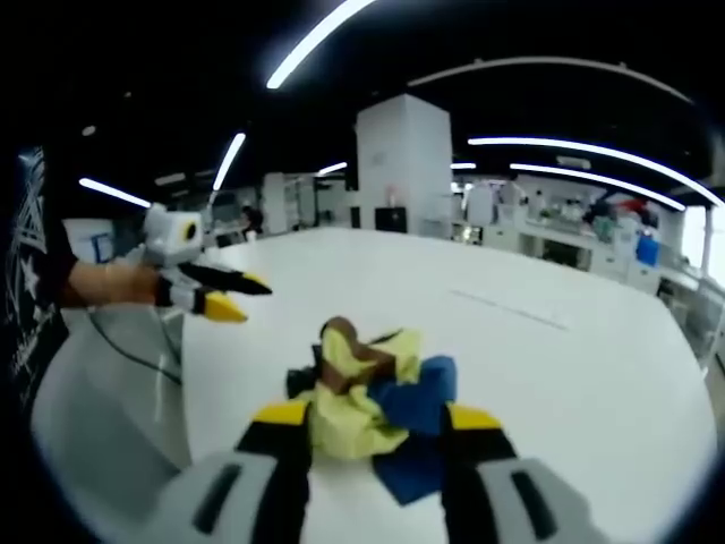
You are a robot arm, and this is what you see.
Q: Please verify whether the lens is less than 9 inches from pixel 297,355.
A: no
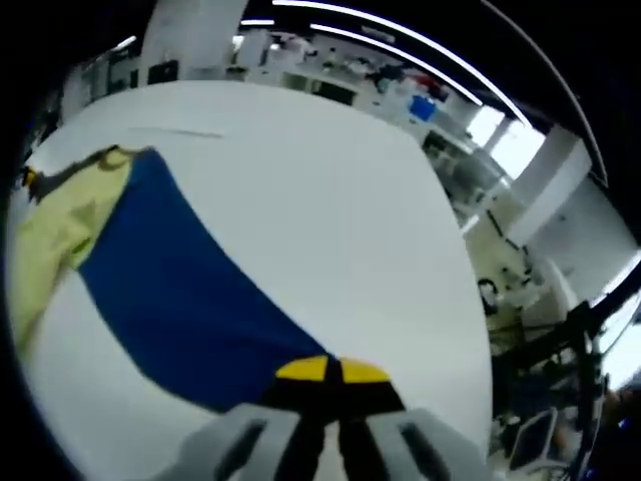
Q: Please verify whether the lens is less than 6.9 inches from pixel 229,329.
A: yes
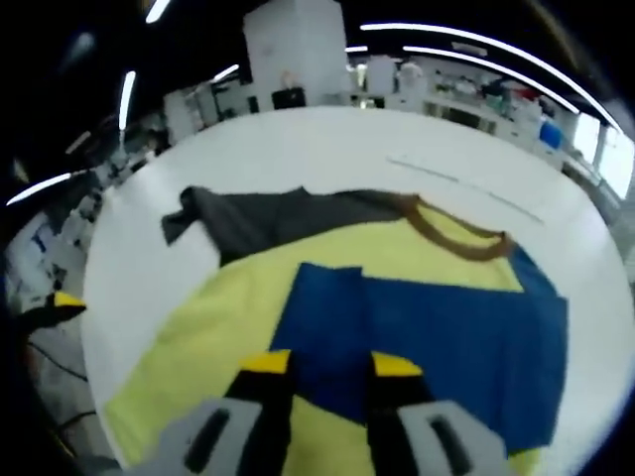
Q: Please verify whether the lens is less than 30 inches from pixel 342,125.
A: yes
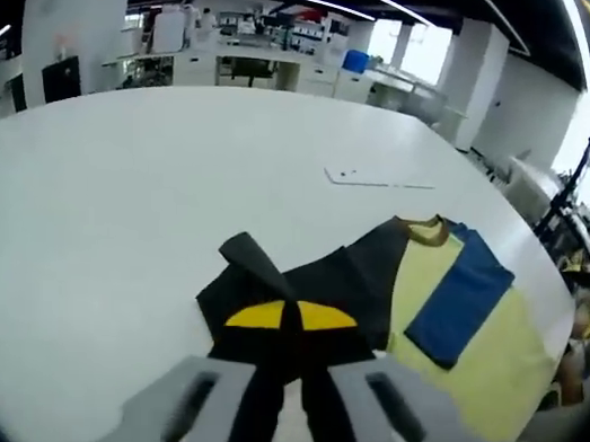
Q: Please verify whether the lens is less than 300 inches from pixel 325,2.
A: yes
